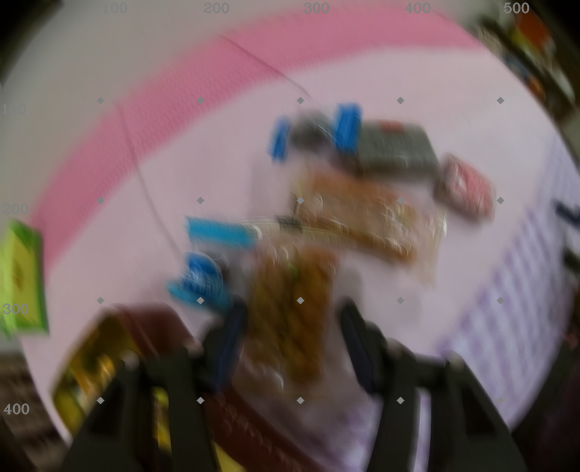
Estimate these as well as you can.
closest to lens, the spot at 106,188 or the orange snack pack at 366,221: the orange snack pack at 366,221
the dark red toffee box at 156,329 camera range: 9.5 cm
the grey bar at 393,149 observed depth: 11.3 cm
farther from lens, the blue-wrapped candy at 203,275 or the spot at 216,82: the spot at 216,82
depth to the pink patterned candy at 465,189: 10.9 cm
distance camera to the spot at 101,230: 14.0 cm
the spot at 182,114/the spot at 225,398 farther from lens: the spot at 182,114
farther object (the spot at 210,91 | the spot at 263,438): the spot at 210,91
